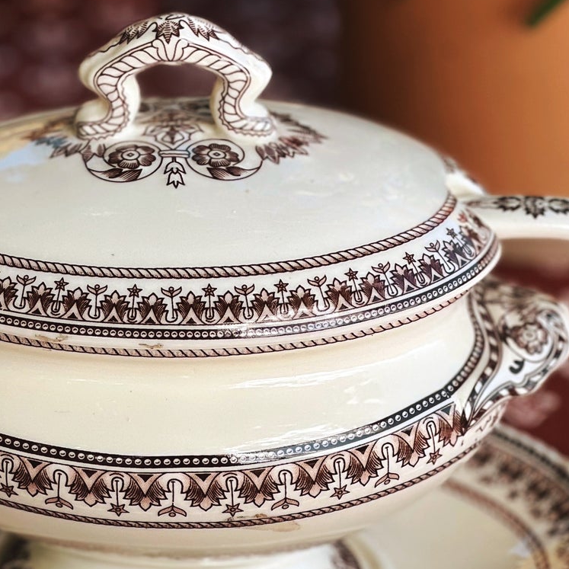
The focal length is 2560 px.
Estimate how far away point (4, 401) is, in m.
0.581
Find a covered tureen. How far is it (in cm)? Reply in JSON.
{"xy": [186, 345], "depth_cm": 56.2}
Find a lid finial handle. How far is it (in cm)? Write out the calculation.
Position in the image: (175, 51)
Edge pixels: (80, 75), (270, 78)
Size in pixels = √((270 − 80)² + (78 − 75)²) = 190 px
True size ≈ 4.4 cm
Depth = focal length × true size / size in pixels = 2560 × 4.4 / 190 = 59.3 cm
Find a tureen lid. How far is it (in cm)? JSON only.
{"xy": [174, 217], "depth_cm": 57.7}
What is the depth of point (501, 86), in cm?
81.3
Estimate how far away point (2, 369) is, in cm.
58.1
